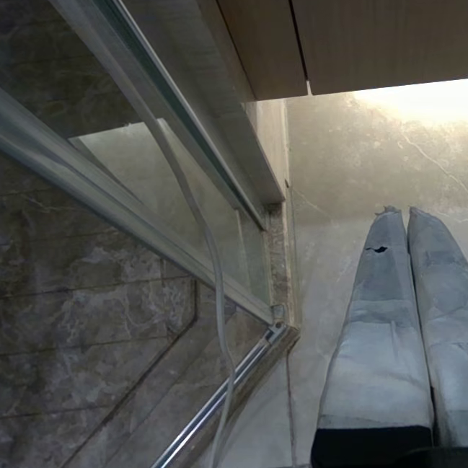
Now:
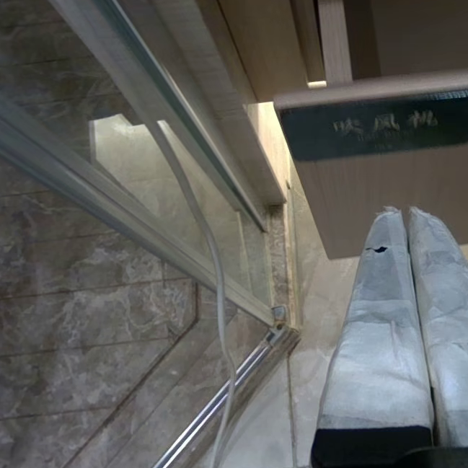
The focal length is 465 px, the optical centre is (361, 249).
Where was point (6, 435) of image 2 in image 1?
[5, 434]
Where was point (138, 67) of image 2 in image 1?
[136, 65]
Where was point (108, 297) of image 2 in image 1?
[107, 296]
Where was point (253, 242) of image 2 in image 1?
[252, 241]
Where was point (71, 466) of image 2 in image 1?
[70, 465]
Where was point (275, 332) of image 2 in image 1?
[274, 331]
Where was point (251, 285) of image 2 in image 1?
[250, 283]
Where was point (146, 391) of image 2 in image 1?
[144, 389]
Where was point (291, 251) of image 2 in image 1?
[290, 249]
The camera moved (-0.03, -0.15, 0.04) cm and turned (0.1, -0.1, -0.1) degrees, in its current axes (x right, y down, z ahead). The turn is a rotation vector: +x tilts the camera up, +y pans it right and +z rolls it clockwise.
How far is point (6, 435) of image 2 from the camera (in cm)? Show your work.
Same point in image 1: (5, 434)
Lens distortion: small
With the camera's turn undone = (5, 434) rotated by (-0.1, 0.1, 0.1) degrees = (6, 434)
Disparity in y = 434 - 435 = -1 px, too small to triangulate
Depth by eye ≈ 57.4 cm
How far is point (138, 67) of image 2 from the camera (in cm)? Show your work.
Same point in image 1: (136, 65)
Lens distortion: small
With the camera's turn undone = (136, 65) rotated by (-0.1, 0.1, 0.1) degrees = (137, 66)
Disparity in x = 137 - 138 = -1 px, too small to triangulate
Depth by eye ≈ 31.0 cm
